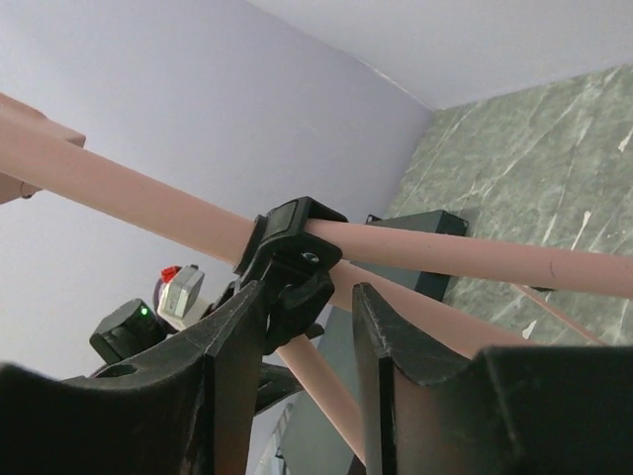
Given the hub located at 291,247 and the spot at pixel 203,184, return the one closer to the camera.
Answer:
Looking at the hub located at 291,247 and the spot at pixel 203,184, what sits nearer the lens is the hub located at 291,247.
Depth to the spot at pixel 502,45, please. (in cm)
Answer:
The range from the camera to the spot at pixel 502,45 is 51.8 cm.
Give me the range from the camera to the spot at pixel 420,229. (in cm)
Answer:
The spot at pixel 420,229 has a depth from the camera of 59.9 cm.
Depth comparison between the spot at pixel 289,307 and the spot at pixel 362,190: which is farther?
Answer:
Seen from the camera, of the spot at pixel 289,307 and the spot at pixel 362,190 the further one is the spot at pixel 362,190.
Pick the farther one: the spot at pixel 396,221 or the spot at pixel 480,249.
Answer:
Given the spot at pixel 396,221 and the spot at pixel 480,249, the farther one from the lens is the spot at pixel 396,221.
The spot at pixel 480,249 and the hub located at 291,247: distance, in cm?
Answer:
The segment joining the spot at pixel 480,249 and the hub located at 291,247 has a length of 6.4 cm.
